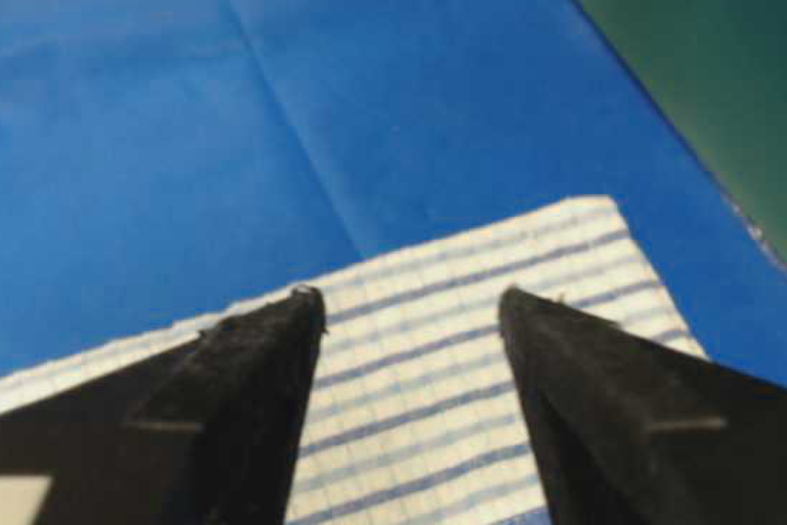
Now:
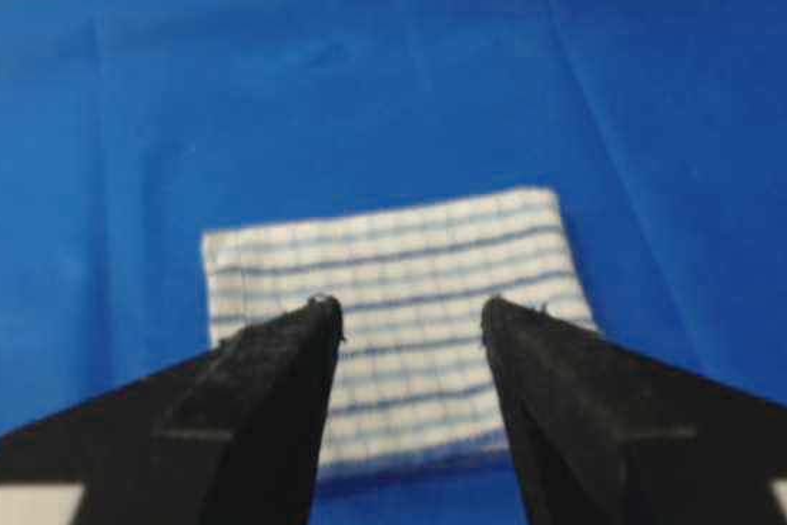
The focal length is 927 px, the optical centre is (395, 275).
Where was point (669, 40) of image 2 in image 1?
[388, 62]
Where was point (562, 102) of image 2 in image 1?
[274, 160]
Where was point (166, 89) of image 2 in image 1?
out of view
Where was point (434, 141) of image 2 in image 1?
[125, 241]
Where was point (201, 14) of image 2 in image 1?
out of view
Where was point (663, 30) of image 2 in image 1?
[380, 52]
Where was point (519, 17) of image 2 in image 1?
[215, 67]
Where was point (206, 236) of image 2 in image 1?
out of view
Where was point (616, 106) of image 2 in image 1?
[337, 152]
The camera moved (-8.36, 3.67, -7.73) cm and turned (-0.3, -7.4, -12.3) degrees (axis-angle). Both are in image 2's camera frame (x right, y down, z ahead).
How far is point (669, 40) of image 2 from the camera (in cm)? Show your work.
Same point in image 1: (388, 62)
Lens distortion: small
Corrected for the turn = (388, 62) rotated by (0.3, 7.4, 12.3) degrees = (554, 71)
Parallax in x = 554 - 669 = -115 px
Pixels from centre = 554 - 395 = 159 px
Depth = (focal length * move right - pixels from centre * move ahead) / parallax = (927 * (-8.36) - 159 * (-7.73)) / (-115) = (-7749.72 - (-1229.07)) / (-115) = -6520.65 / (-115) = 56.7 cm
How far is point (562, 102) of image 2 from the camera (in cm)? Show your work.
Same point in image 1: (274, 160)
Lens distortion: small
Corrected for the turn = (274, 160) rotated by (0.3, 7.4, 12.3) degrees = (421, 146)
Parallax in x = 421 - 562 = -141 px
Pixels from centre = 421 - 395 = 26 px
Depth = (focal length * move right - pixels from centre * move ahead) / parallax = (927 * (-8.36) - 26 * (-7.73)) / (-141) = (-7749.72 - (-200.98)) / (-141) = -7548.74 / (-141) = 53.5 cm
